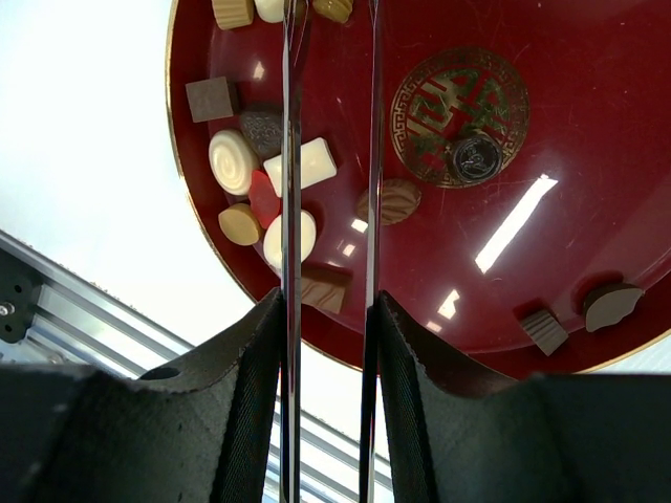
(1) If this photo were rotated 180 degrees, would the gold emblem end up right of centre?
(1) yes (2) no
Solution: (2) no
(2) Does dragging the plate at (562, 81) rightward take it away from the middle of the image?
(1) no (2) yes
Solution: (2) yes
